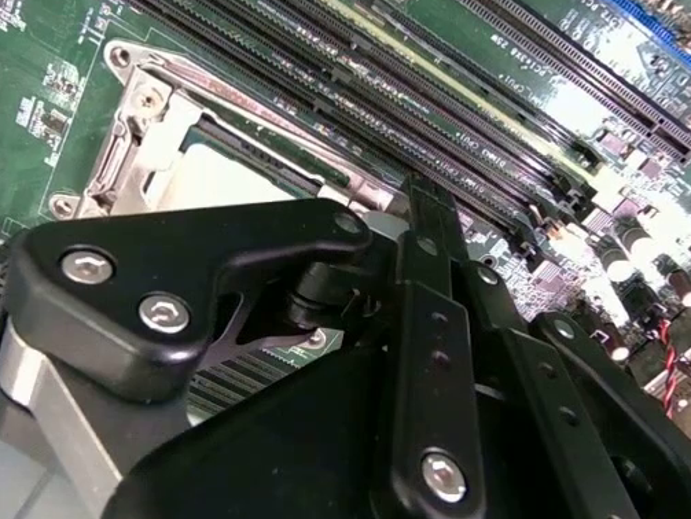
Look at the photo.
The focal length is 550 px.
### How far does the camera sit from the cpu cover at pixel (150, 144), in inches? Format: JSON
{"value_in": 6.3}

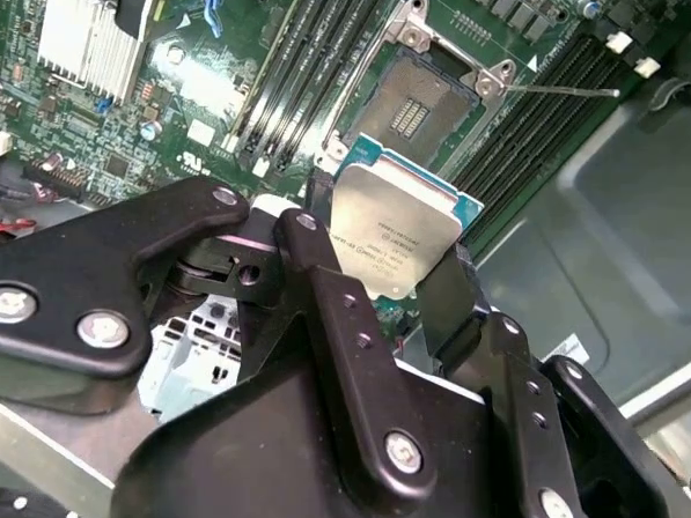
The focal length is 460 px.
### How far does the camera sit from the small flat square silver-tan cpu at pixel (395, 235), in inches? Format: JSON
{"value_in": 5.8}

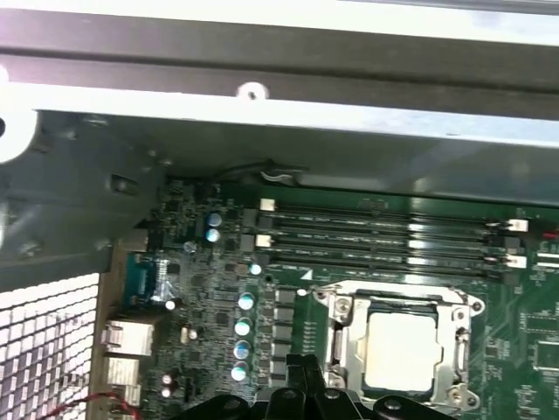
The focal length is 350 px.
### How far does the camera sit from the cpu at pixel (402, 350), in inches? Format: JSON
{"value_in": 7.8}

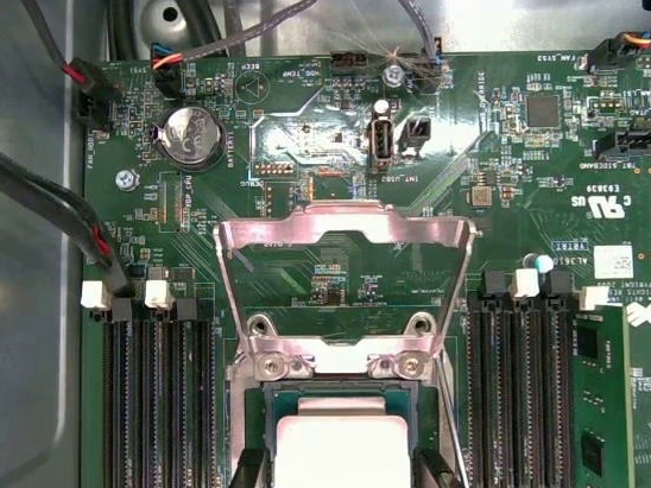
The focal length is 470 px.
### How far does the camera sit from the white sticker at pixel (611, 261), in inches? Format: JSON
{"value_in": 6.3}

